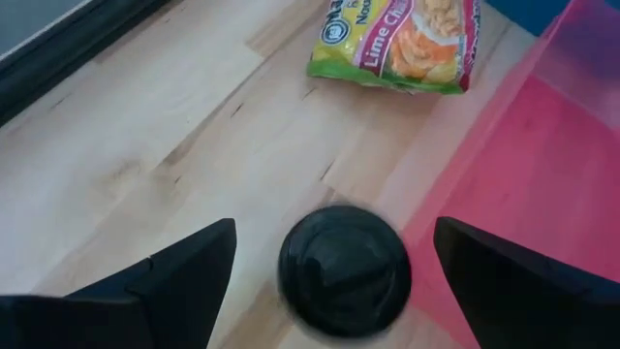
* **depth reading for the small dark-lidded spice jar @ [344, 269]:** 9.7 centimeters
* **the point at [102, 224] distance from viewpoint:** 19.3 centimeters
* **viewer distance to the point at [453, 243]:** 9.6 centimeters
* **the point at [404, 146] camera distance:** 24.0 centimeters
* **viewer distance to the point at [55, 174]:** 20.0 centimeters
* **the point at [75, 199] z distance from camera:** 19.7 centimeters
